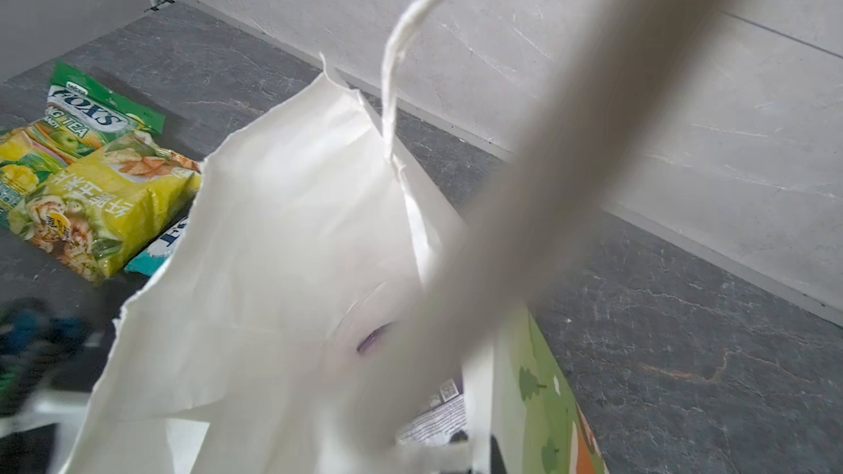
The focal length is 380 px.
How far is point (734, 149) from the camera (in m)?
0.405
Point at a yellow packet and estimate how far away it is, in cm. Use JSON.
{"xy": [100, 207], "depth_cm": 34.4}
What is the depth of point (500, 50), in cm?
45.2
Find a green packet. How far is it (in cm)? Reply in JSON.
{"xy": [100, 112], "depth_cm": 42.4}
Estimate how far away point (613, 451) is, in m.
0.338
